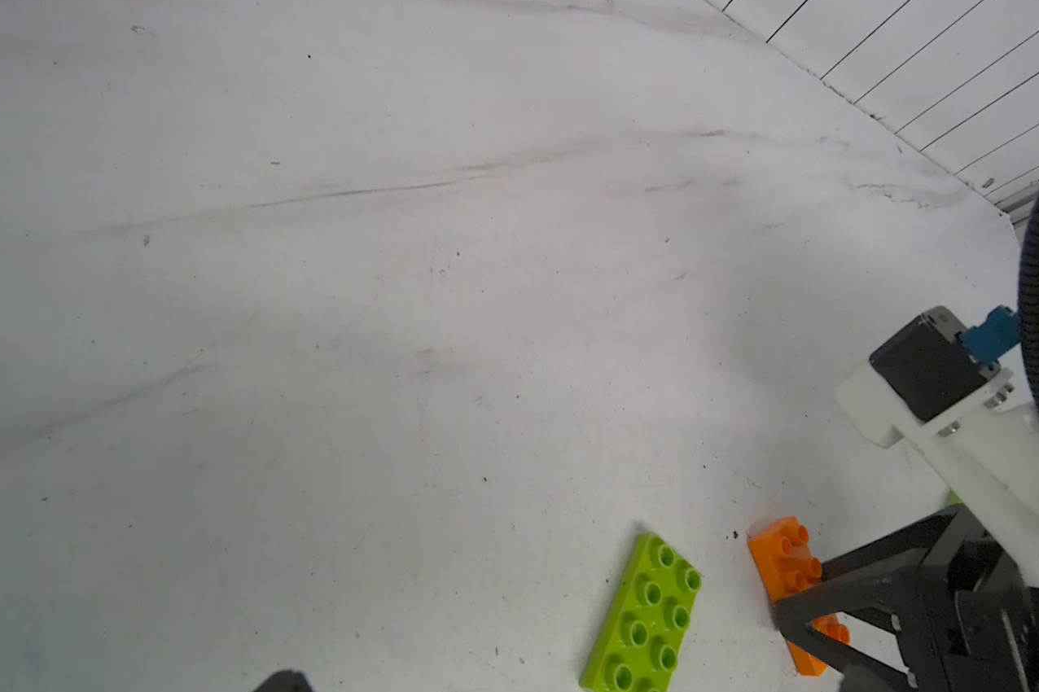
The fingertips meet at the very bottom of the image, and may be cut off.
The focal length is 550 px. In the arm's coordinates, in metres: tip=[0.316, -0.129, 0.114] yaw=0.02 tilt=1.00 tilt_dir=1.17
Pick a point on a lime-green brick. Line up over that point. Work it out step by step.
Lime-green brick: at (642, 634)
Where the gripper would land: (377, 664)
Gap right in the picture ~ 0.098 m
Gap up in the picture ~ 0.008 m
Picture right, in the arm's axes = (cos(yaw), sin(yaw)) = (cos(0.02), sin(0.02)) = (1.000, 0.020)
Picture up, in the arm's axes = (-sin(yaw), cos(yaw)) = (-0.020, 1.000)
Move = gap right * picture right + gap up * picture up = 0.098 * (1.000, 0.020) + 0.008 * (-0.020, 1.000) = (0.098, 0.010) m
Target = tip + move = (0.316, -0.129) + (0.098, 0.010) = (0.414, -0.119) m
Distance to move = sqrt(0.098**2 + 0.010**2) = 0.099 m
Lined up to begin with (within 0.02 m)? 0.099 >= 0.02, so no
